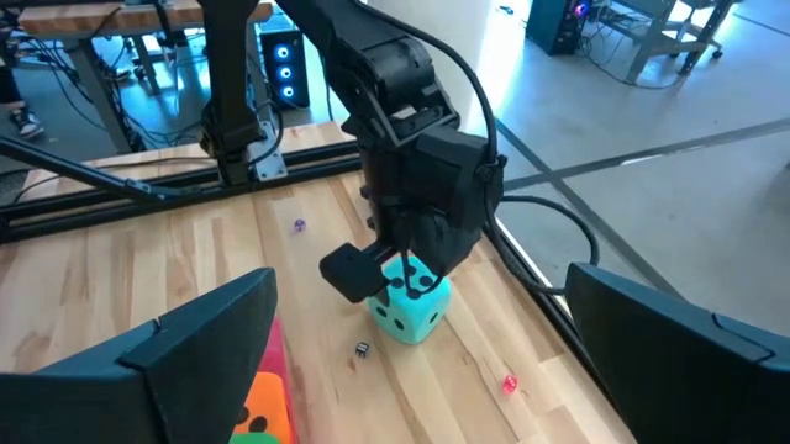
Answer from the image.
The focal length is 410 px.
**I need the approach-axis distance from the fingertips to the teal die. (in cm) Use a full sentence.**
Measured along the approach axis, the fingertips are short of the teal die by 31 cm.

